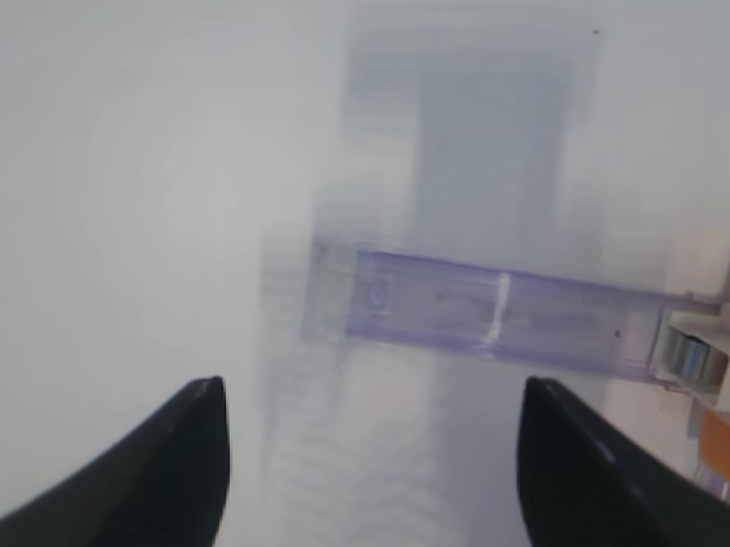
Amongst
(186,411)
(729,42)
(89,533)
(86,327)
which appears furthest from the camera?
(86,327)

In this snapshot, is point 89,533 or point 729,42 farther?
point 729,42

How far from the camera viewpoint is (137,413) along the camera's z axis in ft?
0.84

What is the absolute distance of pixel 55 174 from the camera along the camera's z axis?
0.770ft

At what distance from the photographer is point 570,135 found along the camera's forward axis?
0.23 m

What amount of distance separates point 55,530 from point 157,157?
18.2 cm

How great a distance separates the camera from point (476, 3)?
0.22 m

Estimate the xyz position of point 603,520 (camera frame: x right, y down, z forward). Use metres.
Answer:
(0.031, 0.032, 0.083)

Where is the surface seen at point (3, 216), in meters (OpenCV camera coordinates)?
(-0.133, -0.021, 0.238)

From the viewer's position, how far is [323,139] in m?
0.23

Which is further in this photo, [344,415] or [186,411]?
[344,415]

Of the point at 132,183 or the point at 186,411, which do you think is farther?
the point at 132,183

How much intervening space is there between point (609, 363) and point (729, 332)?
0.04 meters

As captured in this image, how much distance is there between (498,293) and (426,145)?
62mm

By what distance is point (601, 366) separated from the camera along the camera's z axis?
25.0 cm

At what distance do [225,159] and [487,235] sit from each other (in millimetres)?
101

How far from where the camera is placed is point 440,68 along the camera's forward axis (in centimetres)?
22.5

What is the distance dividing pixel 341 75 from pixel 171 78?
0.198 ft

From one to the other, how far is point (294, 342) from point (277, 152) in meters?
0.07

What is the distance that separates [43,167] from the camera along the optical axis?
234 millimetres

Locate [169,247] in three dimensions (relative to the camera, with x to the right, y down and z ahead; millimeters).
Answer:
(-73, -10, 240)

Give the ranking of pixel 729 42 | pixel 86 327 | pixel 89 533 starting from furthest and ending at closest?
1. pixel 86 327
2. pixel 729 42
3. pixel 89 533

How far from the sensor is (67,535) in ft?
0.23
